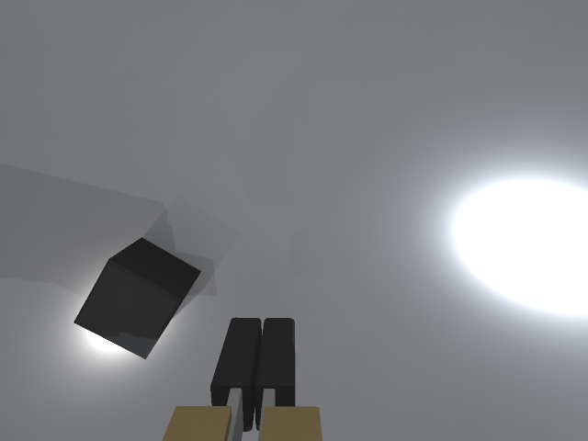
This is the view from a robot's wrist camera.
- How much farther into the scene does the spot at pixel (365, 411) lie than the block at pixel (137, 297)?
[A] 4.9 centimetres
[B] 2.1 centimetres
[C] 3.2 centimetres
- [A] 4.9 centimetres
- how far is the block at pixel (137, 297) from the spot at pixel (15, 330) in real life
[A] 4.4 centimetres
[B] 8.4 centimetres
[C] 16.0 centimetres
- [B] 8.4 centimetres
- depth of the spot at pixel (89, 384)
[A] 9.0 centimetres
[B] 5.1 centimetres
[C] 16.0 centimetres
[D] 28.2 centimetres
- [C] 16.0 centimetres
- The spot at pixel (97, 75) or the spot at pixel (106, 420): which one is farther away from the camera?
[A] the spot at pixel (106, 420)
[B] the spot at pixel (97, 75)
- [A] the spot at pixel (106, 420)
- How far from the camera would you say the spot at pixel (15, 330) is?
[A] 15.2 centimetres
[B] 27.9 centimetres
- [A] 15.2 centimetres
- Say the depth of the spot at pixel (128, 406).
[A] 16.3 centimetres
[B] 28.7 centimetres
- [A] 16.3 centimetres
